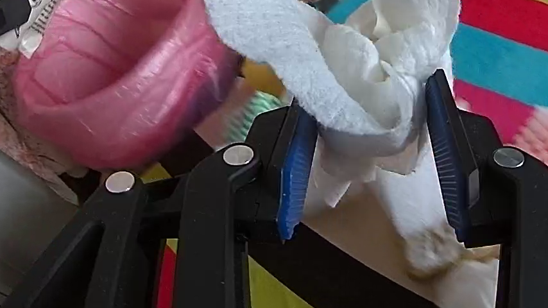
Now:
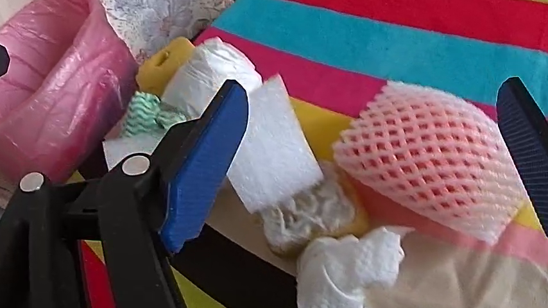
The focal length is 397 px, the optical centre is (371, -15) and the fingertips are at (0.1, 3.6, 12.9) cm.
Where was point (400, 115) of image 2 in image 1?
out of view
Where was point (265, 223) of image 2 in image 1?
[408, 246]
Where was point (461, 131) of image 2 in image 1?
out of view
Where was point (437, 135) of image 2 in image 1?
out of view
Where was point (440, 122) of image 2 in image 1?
out of view
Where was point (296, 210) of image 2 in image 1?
[443, 233]
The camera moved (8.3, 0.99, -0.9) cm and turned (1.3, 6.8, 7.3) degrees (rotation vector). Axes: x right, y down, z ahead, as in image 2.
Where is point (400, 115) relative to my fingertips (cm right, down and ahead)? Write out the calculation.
Same point in image 1: out of view, so can't triangulate
Depth by eye ≈ 22.9 cm
Right of the camera ≈ 1.7 cm
Down from the camera ≈ 7.8 cm
From the fingertips = (right, down, depth) − fingertips = (1.7, 7.8, 22.9) − (0.1, 3.6, 12.9) = (1.6, 4.2, 10.0) cm
Is that point where the fingertips would close? no
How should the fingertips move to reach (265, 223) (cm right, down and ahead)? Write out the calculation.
Same point in image 1: (408, 246)
Lens distortion: too large to triangulate
Depth by eye ≈ 20.6 cm
Right of the camera ≈ -6.5 cm
Down from the camera ≈ 14.6 cm
From the fingertips = (right, down, depth) − fingertips = (-6.5, 14.6, 20.6) − (0.1, 3.6, 12.9) = (-6.6, 11.0, 7.7) cm
Is that point where the fingertips would close? no
